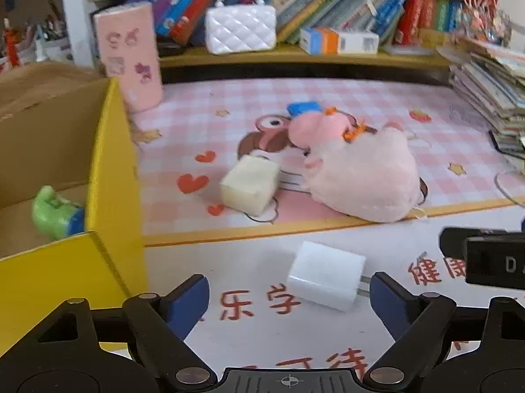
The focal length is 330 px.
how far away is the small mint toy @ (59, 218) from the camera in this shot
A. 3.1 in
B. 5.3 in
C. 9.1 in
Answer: C
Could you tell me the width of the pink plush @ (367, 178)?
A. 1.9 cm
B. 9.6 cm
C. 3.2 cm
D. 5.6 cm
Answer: B
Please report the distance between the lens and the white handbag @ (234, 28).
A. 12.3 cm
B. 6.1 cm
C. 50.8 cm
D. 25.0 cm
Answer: C
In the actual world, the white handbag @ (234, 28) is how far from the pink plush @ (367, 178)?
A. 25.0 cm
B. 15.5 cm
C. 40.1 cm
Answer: C
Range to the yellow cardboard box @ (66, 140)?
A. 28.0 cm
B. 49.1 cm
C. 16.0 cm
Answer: A
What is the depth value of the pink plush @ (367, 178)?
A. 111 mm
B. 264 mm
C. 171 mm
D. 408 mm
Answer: B
